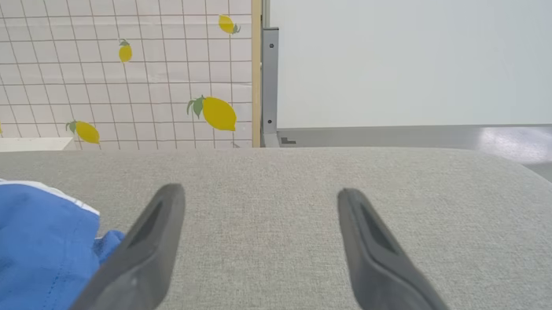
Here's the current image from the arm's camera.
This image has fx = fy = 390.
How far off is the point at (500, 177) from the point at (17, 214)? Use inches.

Around 17.3 inches, point to point.

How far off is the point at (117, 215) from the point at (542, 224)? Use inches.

Around 14.5 inches, point to point.

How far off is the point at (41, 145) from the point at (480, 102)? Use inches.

Around 46.9 inches, point to point.

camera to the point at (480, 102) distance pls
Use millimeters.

Its depth is about 1157 millimeters.

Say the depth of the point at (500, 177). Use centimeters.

The point at (500, 177) sits about 42.7 centimeters away.

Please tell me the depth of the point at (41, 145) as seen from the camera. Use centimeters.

Somewhere near 91.5 centimeters.

